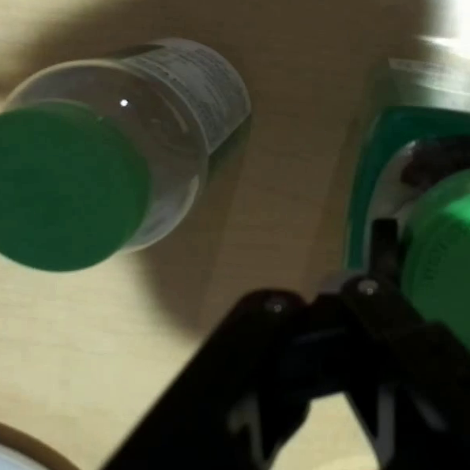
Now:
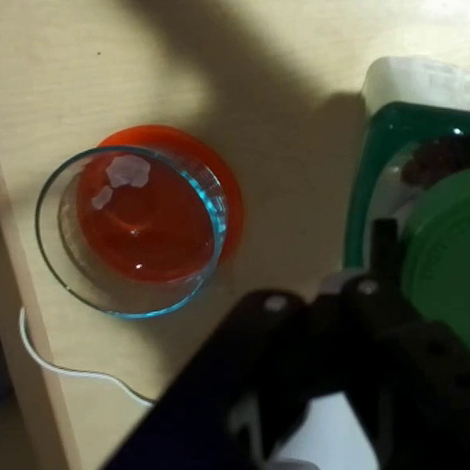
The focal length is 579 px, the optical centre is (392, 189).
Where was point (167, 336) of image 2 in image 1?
out of view
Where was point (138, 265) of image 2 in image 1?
out of view
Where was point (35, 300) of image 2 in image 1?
out of view
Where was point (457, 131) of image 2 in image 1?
moved
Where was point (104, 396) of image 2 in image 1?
out of view
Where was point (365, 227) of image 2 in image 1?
on the gripper
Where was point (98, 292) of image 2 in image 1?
out of view
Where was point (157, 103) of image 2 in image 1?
out of view
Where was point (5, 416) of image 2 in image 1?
out of view
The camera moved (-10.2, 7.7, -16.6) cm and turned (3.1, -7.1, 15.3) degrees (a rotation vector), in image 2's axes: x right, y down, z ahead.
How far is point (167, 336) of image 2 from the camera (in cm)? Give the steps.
In image 1: out of view, so can't triangulate
Depth by eye ≈ 59.2 cm
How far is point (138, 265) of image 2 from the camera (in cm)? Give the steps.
In image 1: out of view, so can't triangulate
Depth by eye ≈ 55.8 cm
